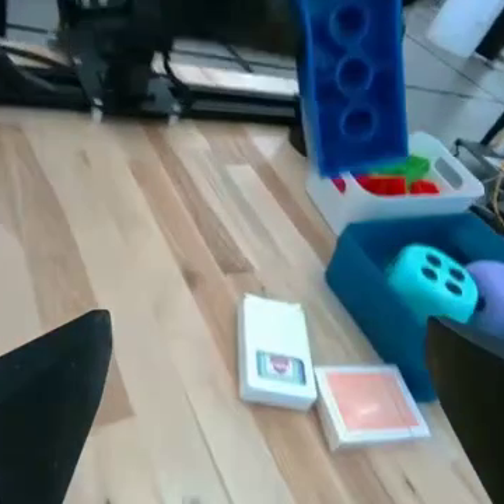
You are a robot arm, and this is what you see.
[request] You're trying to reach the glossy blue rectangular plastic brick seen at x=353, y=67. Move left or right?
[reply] right
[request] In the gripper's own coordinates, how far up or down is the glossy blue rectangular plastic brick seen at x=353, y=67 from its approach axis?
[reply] up by 0.061 meters
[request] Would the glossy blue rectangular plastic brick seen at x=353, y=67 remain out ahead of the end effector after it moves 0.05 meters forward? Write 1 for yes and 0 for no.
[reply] 1
